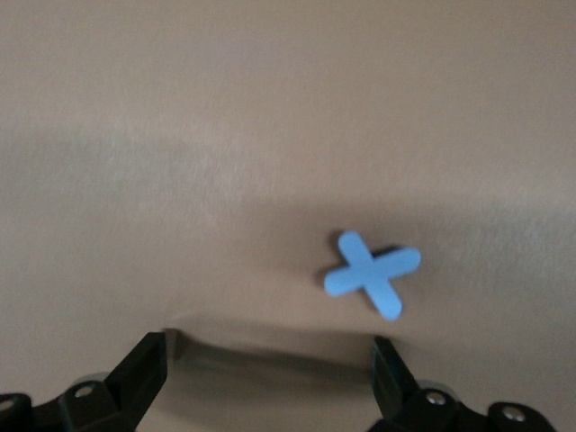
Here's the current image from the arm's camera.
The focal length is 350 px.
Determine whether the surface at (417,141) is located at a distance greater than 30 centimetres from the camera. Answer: No.
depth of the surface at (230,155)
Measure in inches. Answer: 5.7
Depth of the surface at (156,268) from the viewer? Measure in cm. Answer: 14.9
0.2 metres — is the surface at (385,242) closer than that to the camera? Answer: Yes.
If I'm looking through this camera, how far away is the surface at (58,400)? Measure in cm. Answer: 10.6
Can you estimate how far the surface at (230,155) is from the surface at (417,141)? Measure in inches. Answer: 3.0
